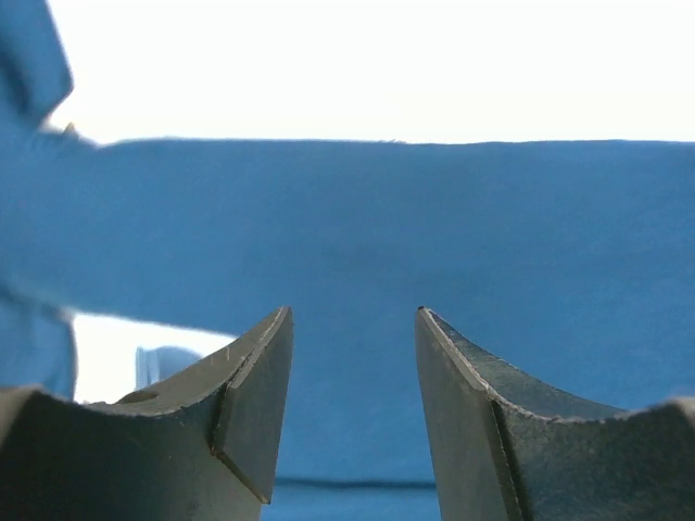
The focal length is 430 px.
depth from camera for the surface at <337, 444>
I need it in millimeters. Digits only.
263

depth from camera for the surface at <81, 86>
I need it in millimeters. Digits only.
243

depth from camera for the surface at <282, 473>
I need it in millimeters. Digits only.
274

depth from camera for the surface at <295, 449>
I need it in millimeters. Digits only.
268

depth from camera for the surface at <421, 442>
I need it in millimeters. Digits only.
253

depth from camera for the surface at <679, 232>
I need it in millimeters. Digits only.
209

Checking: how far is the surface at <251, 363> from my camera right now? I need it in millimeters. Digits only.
94

